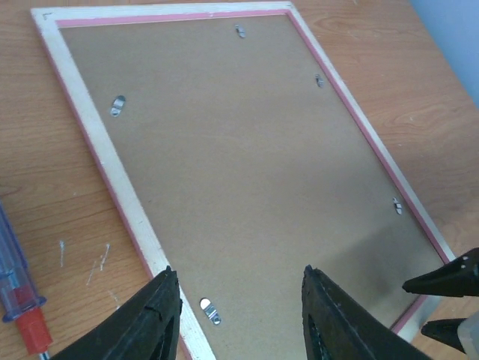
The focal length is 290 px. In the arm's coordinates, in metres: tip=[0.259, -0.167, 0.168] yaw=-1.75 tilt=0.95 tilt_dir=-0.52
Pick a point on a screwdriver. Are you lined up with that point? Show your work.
Screwdriver: pixel (22, 301)
Where the gripper would land if lowered vertically: (155, 305)
Offset right in the image ≈ -0.086 m
Offset up in the image ≈ 0.001 m
Image right, in the arm's axes = (cos(yaw), sin(yaw)) = (cos(-1.75), sin(-1.75)) = (-0.178, -0.984)
Image up, in the arm's axes = (-sin(yaw), cos(yaw)) = (0.984, -0.178)
Move = offset right × image right + offset up × image up = -0.086 × (-0.178, -0.984) + 0.001 × (0.984, -0.178) = (0.016, 0.084) m
Target = tip + move = (0.259, -0.167) + (0.016, 0.084) = (0.275, -0.083) m
Length of the move = √(0.016² + 0.084²) = 0.086 m
Lined up (within 0.02 m)? 0.086 ≥ 0.02, so no
